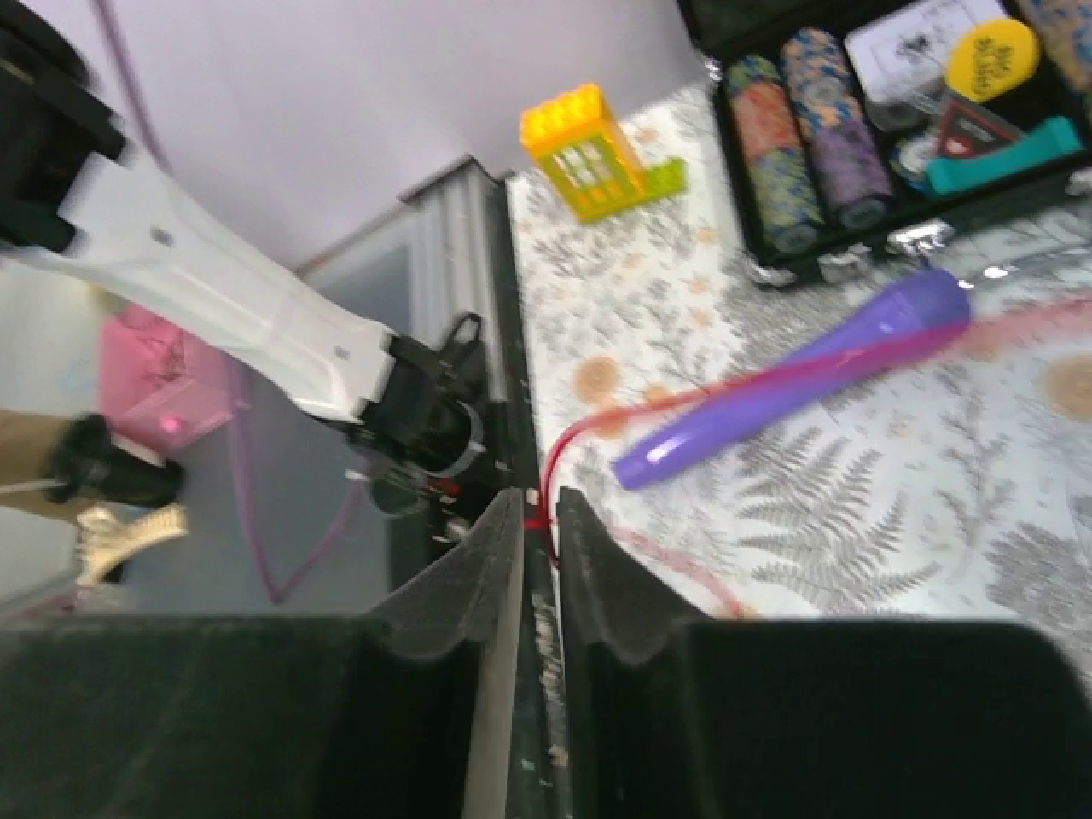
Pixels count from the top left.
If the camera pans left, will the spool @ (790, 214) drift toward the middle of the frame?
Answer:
No.
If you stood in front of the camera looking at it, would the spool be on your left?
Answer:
Yes.
